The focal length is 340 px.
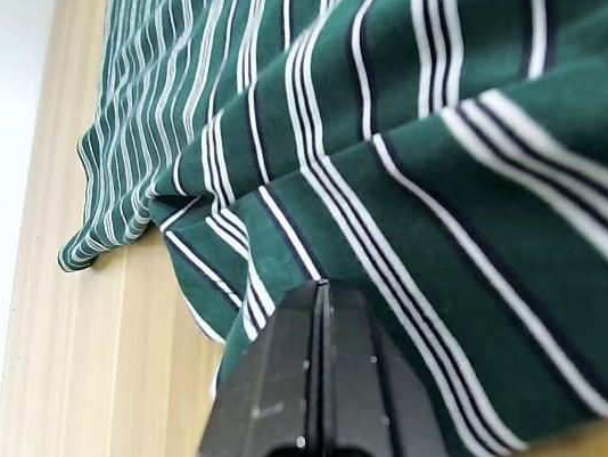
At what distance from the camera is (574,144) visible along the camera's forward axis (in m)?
0.067

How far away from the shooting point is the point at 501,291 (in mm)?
83

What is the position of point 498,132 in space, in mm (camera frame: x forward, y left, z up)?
(74, -42, 20)

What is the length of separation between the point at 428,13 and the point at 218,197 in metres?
0.095

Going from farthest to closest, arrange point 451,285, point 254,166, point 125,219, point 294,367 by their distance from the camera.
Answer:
point 125,219 > point 254,166 > point 451,285 > point 294,367

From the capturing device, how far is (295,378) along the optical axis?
0.191 feet

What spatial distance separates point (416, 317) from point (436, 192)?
3.2 centimetres

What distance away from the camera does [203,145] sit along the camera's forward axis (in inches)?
5.70

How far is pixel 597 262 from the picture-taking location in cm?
6.9

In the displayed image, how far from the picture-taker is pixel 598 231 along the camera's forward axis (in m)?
0.068

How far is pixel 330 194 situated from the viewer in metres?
0.098

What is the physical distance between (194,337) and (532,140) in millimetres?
156

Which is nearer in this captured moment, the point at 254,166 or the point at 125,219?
the point at 254,166

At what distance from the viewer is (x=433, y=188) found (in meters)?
0.081

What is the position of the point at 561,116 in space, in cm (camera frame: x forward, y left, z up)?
(6.7, -5.1, 2.2)

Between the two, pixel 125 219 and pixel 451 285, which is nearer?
pixel 451 285

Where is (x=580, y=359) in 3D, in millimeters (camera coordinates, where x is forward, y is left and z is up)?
(70, -59, -28)

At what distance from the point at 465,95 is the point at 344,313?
6.0 cm

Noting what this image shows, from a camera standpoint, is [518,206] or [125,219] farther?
[125,219]

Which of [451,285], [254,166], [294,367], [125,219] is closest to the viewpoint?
[294,367]

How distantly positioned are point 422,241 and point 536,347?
0.118 ft

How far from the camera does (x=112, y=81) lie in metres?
0.336

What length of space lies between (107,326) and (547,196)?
27.0 centimetres
